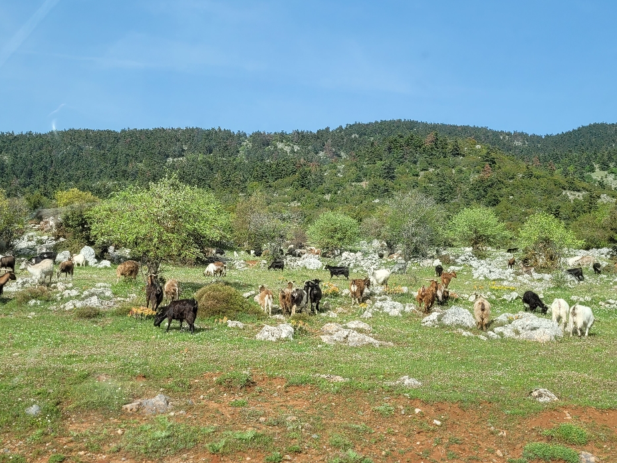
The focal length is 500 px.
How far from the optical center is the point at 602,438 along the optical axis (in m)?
11.3

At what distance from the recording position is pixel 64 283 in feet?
93.5

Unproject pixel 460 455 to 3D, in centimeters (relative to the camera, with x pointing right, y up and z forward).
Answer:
(314, -463, 1040)

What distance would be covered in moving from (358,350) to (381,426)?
6.37 meters

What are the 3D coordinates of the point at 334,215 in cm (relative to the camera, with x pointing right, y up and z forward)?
(367, 228, 6951)

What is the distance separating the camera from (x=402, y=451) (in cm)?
1039

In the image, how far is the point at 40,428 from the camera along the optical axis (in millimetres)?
10718

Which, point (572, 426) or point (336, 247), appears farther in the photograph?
point (336, 247)

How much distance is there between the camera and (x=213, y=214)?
30.6 metres

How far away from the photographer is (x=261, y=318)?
22.3 m

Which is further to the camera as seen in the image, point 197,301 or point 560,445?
point 197,301

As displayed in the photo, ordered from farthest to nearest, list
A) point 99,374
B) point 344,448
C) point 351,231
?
point 351,231
point 99,374
point 344,448

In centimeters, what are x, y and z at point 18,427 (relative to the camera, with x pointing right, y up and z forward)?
(-630, -425, 1068)

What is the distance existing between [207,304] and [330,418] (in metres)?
11.7

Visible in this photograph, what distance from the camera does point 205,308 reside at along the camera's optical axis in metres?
22.1

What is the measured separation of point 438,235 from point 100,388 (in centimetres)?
5436

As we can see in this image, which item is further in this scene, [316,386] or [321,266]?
[321,266]

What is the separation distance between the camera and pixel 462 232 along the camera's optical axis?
6531 centimetres

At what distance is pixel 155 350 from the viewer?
52.2ft

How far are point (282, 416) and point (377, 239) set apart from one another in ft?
225

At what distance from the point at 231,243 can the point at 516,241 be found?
40.4m

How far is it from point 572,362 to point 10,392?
17012 millimetres

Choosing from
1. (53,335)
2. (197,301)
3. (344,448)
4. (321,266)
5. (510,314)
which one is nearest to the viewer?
(344,448)
